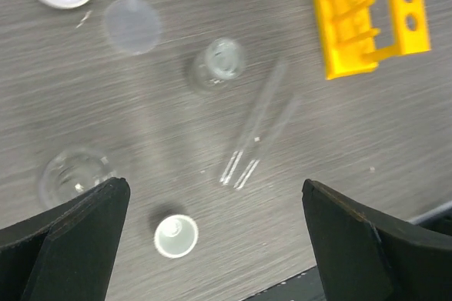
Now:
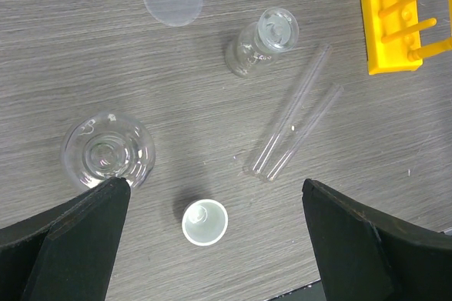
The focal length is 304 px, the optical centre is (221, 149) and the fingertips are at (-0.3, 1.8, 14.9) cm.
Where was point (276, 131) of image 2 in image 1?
[241, 144]
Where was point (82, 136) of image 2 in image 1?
[55, 170]
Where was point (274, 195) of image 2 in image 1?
[244, 203]
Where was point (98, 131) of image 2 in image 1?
[69, 164]
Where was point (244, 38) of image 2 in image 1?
[198, 65]
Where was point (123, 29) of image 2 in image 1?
[88, 62]
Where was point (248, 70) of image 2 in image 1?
[208, 91]
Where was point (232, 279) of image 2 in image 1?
[209, 283]
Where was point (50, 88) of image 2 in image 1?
[23, 124]
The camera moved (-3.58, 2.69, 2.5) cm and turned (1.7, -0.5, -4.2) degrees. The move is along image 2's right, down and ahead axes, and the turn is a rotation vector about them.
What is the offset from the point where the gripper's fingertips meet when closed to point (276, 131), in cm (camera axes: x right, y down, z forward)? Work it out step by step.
Match in image 1: (241, 144)
Lens distortion: small
Without the rotation = (241, 144) rotated by (-1.7, 0.5, 4.2) degrees = (244, 155)
Disparity in x = 244 - 276 = -32 px
Pixels from centre = 244 - 221 = 23 px
Depth = (focal length · move right - pixels from centre · move ahead) / disparity = (304 · (-3.58) - 23 · 2.5) / (-32) = (-1088.32 - 57.5) / (-32) = -1145.82 / (-32) = 35.8 cm
Right of the camera = (x - centre x) · depth / focal length = (276 - 221) · 35.8 / 304 = 6.5 cm
Down from the camera = (y - centre y) · depth / focal length = (131 - 149) · 35.8 / 304 = -2.1 cm
From the fingertips = (right, down, depth) - fingertips = (6.5, -2.1, 35.8) - (-0.3, 1.8, 14.9) = (6.8, -3.9, 20.9) cm
Would closing now pinch that exact spot? no
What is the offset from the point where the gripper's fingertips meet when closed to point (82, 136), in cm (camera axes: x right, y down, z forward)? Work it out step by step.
Match in image 1: (55, 170)
Lens distortion: small
Without the rotation = (55, 170) rotated by (-1.7, 0.5, 4.2) degrees = (57, 167)
Disparity in y = 167 - 136 = 31 px
Pixels from centre = 167 - 149 = 18 px
Depth = (focal length · move down - pixels from centre · move ahead) / disparity = (304 · 2.69 - 18 · 2.5) / 31 = (817.76 - 45) / 31 = 772.76 / 31 = 24.9 cm
Right of the camera = (x - centre x) · depth / focal length = (82 - 221) · 24.9 / 304 = -11.4 cm
Down from the camera = (y - centre y) · depth / focal length = (136 - 149) · 24.9 / 304 = -1.1 cm
From the fingertips = (right, down, depth) - fingertips = (-11.4, -1.1, 24.9) - (-0.3, 1.8, 14.9) = (-11.1, -2.9, 10.0) cm
Would closing now pinch that exact spot? no
